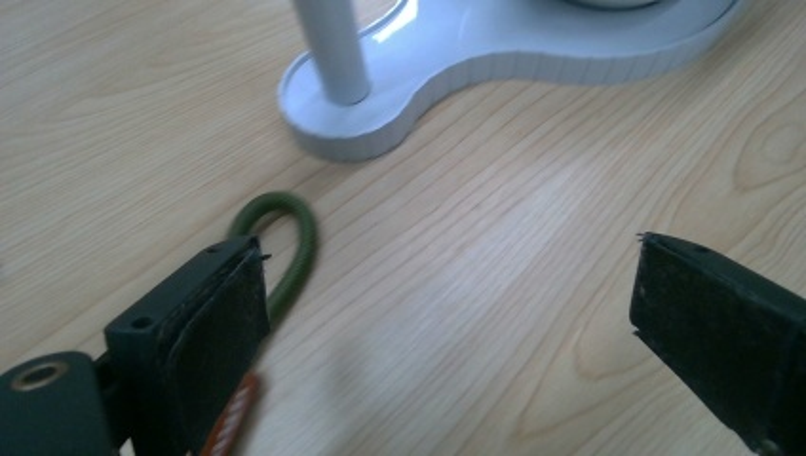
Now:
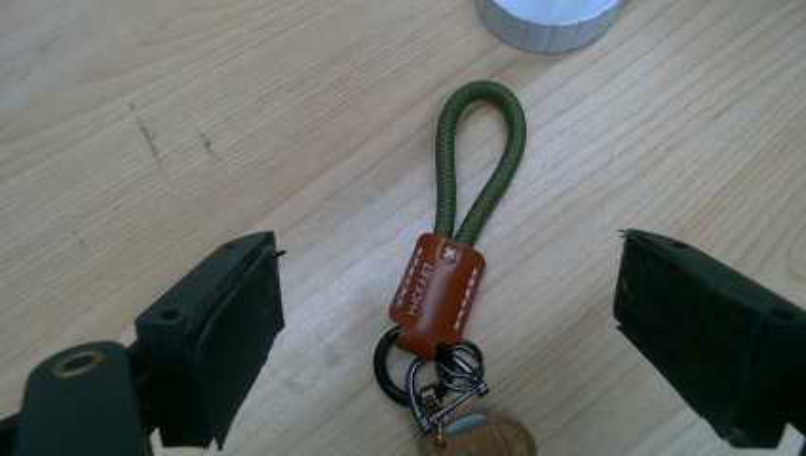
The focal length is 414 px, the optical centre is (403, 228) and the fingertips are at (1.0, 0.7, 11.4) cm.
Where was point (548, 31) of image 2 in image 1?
[336, 143]
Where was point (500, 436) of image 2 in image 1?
out of view
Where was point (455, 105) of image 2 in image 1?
[245, 215]
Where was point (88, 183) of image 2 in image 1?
out of view
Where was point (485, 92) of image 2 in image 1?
[277, 202]
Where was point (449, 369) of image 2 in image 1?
out of view
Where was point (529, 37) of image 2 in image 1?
[324, 148]
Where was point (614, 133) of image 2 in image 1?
[407, 236]
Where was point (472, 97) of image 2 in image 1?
[265, 208]
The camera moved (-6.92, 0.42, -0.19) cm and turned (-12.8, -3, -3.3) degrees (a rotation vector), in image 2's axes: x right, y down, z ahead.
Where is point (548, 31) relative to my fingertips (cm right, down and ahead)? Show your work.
Same point in image 1: (336, 143)
Lens distortion: small
Without the rotation = (336, 143) rotated by (12.8, 3, 3.3) degrees = (362, 38)
Disparity in x = 362 - 548 = -186 px
Pixels from centre = 362 - 403 = -41 px
Depth = (focal length * move right - pixels from centre * move ahead) / disparity = (414 * (-6.92) - (-41) * (-0.19)) / (-186) = (-2864.88 - 7.79) / (-186) = -2872.67 / (-186) = 15.4 cm
Right of the camera = (x - centre x) * depth / focal length = (548 - 403) * 15.4 / 414 = 5.4 cm
Down from the camera = (y - centre y) * depth / focal length = (31 - 228) * 15.4 / 414 = -7.3 cm
Offset = (right, down, depth) - fingertips = (5.4, -7.3, 15.4) - (1.0, 0.7, 11.4) = (4.4, -8.0, 4.0) cm
Between the fingers? no
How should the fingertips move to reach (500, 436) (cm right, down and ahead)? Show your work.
Same point in image 1: out of view, so can't triangulate
Depth: about 12.8 cm
Right of the camera = (x - centre x) * depth / focal length = (500 - 403) * 12.8 / 414 = 3.0 cm
Down from the camera = (y - centre y) * depth / focal length = (436 - 228) * 12.8 / 414 = 6.4 cm
Offset = (right, down, depth) - fingertips = (3.0, 6.4, 12.8) - (1.0, 0.7, 11.4) = (2.0, 5.7, 1.4) cm
Between the fingers? no
